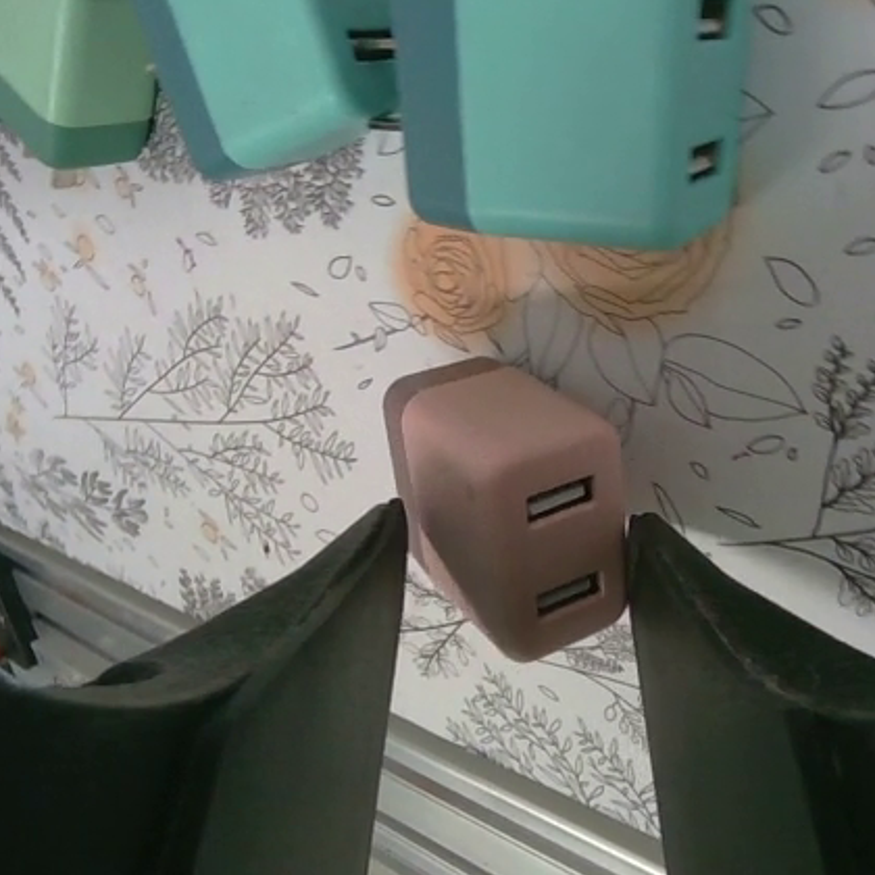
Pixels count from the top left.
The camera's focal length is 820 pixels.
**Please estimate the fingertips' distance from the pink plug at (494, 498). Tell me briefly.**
approx 1.2 in

